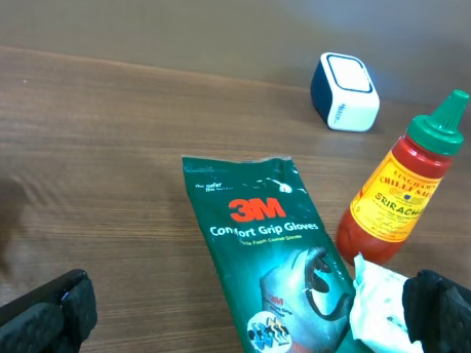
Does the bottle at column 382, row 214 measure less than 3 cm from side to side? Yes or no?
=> no
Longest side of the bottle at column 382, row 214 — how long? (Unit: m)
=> 0.181 m
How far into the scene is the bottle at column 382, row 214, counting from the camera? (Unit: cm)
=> 30.0 cm
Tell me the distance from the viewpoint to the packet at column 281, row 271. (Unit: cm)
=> 28.2 cm
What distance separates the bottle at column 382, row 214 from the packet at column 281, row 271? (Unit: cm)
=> 10.5 cm
